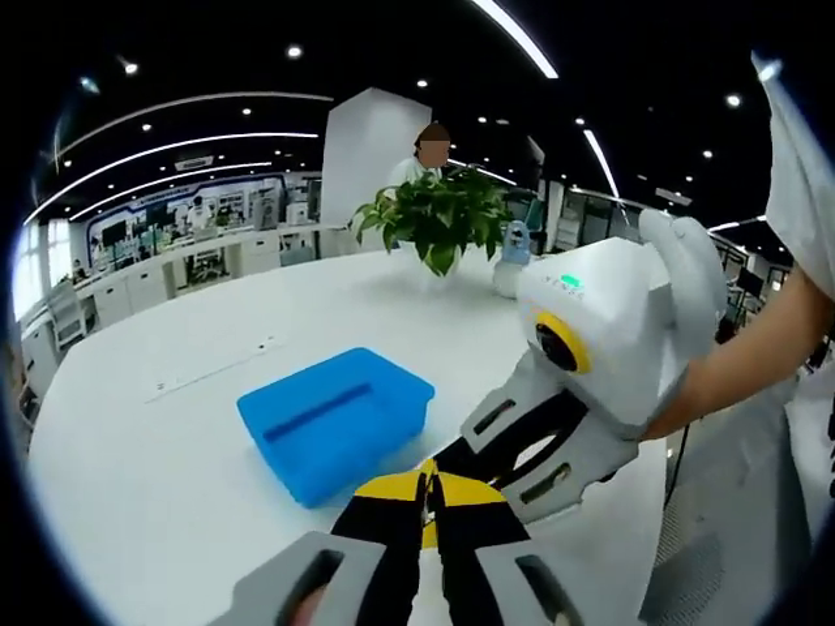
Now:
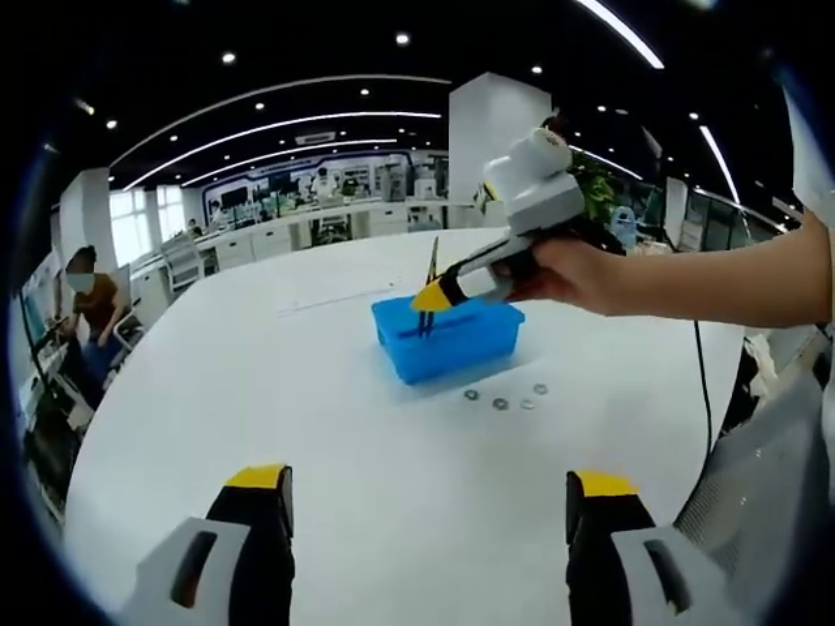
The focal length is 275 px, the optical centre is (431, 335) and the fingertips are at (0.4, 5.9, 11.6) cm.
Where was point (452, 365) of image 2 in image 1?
[354, 470]
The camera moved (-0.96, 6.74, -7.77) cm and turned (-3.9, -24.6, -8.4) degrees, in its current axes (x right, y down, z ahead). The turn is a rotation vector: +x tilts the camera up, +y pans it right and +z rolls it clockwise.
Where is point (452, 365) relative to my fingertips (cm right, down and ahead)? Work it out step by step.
Match in image 1: (354, 470)
Lens distortion: too large to triangulate
Depth by eye: about 31.4 cm
Right of the camera = (x - centre x) * depth / focal length = (452 - 431) * 31.4 / 275 = 2.4 cm
Down from the camera = (y - centre y) * depth / focal length = (365 - 335) * 31.4 / 275 = 3.4 cm
From the fingertips = (right, down, depth) - fingertips = (2.4, 3.4, 31.4) - (0.4, 5.9, 11.6) = (2.0, -2.5, 19.8) cm
Between the fingers? no
